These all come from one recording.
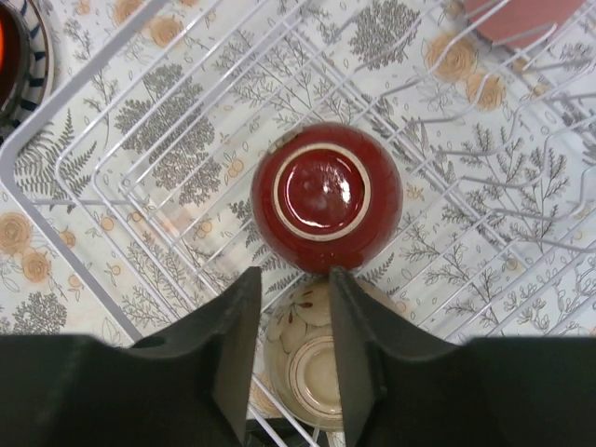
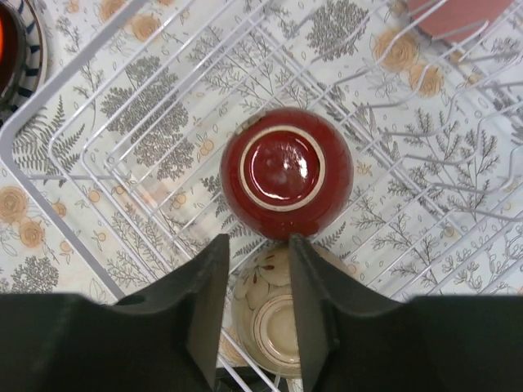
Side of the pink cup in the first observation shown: right.
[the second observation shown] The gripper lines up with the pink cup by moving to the right.
